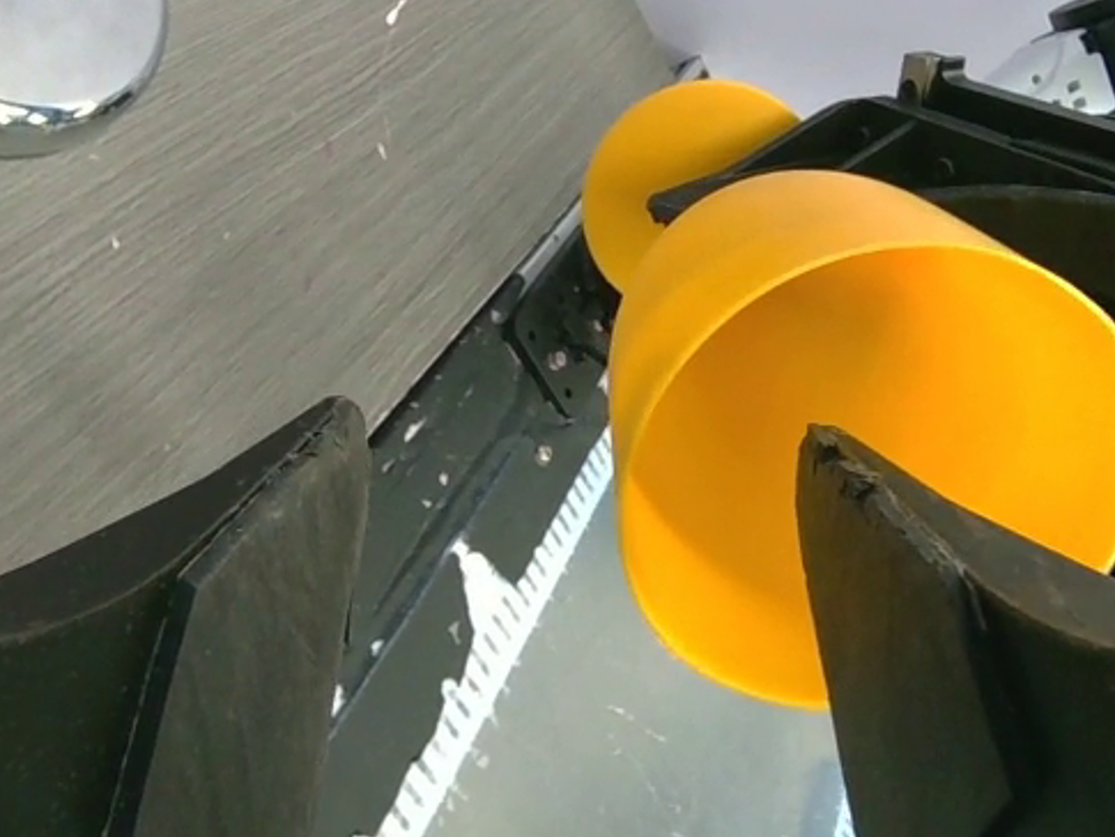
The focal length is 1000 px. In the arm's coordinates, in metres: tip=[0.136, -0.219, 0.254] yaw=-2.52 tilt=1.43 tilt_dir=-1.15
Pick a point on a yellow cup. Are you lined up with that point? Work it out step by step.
Yellow cup: at (824, 306)
Where the gripper would land if lowered vertically: (583, 426)
Gap right in the picture: about 0.054 m
Gap up in the picture: about 0.036 m
Picture right, in the arm's axes = (cos(yaw), sin(yaw)) = (cos(-2.52), sin(-2.52)) = (-0.813, -0.582)
Picture up, in the arm's axes = (-sin(yaw), cos(yaw)) = (0.582, -0.813)
Move = gap right * picture right + gap up * picture up = 0.054 * (-0.813, -0.582) + 0.036 * (0.582, -0.813) = (-0.023, -0.061) m
Target = tip + move = (0.136, -0.219) + (-0.023, -0.061) = (0.113, -0.280) m
Length of the move = sqrt((-0.023)^2 + (-0.061)^2) = 0.065 m
Lined up (within 0.02 m)? 0.065 >= 0.02, so no
